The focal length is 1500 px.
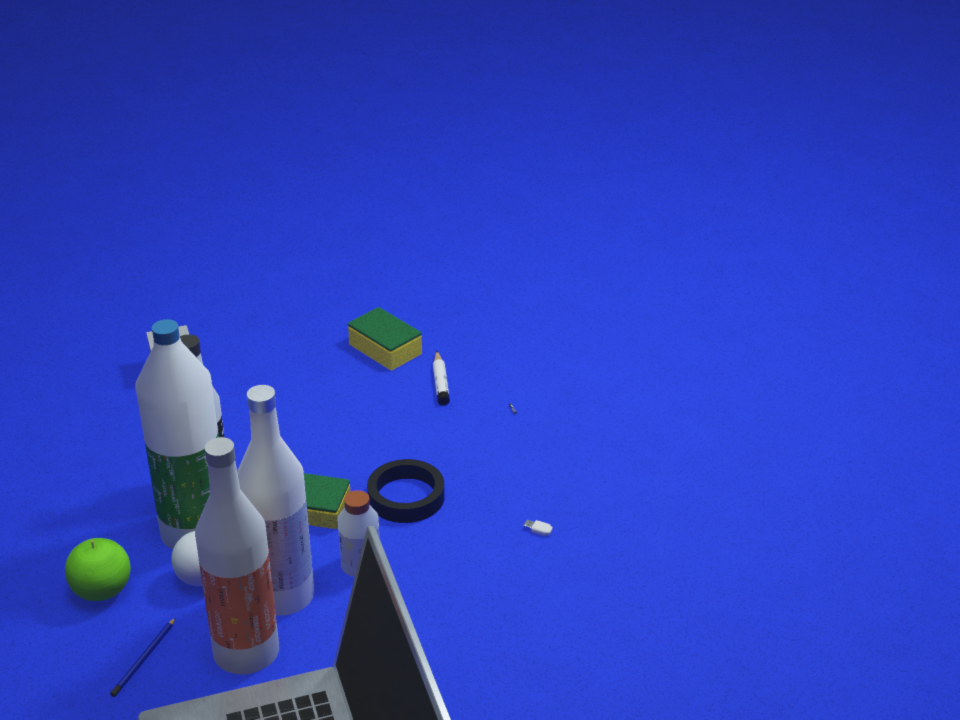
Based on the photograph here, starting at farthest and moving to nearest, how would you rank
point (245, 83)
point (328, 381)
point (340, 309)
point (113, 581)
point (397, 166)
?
point (245, 83) → point (397, 166) → point (340, 309) → point (328, 381) → point (113, 581)

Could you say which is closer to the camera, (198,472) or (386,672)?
(386,672)

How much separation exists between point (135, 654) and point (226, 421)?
43.9cm

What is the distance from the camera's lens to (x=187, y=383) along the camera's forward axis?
68.21 inches

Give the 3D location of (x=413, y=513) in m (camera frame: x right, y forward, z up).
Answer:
(-0.084, 1.900, -0.195)

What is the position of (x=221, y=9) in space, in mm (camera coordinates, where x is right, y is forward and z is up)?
(-566, 3276, 767)

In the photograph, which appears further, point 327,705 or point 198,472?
point 198,472

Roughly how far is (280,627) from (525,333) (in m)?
0.68

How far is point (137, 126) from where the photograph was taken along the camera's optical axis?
9.244ft

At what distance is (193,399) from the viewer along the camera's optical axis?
5.701ft

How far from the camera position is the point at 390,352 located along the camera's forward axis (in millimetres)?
2157

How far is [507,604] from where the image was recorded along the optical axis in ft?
5.87

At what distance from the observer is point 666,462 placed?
2005 mm

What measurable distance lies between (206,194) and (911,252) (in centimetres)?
119.6

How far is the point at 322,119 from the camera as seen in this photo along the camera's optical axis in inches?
111.79

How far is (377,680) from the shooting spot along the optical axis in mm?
1548

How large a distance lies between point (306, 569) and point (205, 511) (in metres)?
0.20

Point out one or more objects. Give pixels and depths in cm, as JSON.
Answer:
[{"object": "USB stick", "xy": [538, 527], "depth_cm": 188.7}, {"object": "sponge", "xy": [385, 338], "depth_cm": 217.3}]
